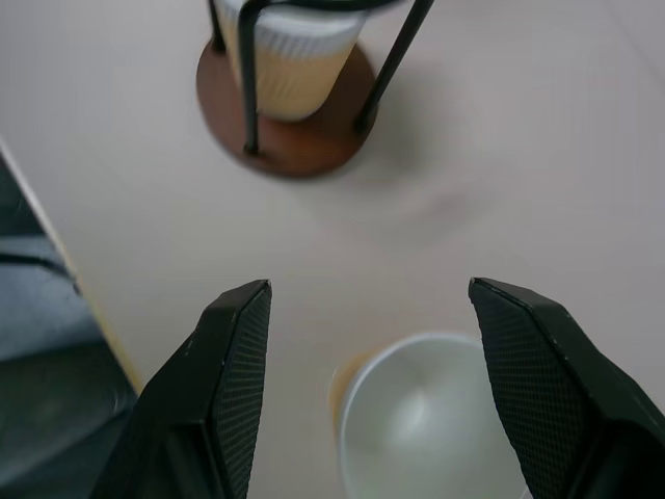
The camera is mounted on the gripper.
Can you tell how far the point at x=393, y=156 is from the camera? Measure in millimetres.
256 millimetres
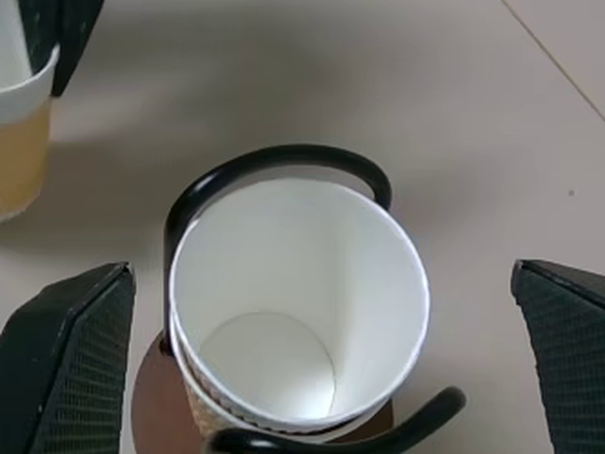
Can you tell how far the point at x=366, y=102 is from the camera? Measure in millimetres.
388 millimetres
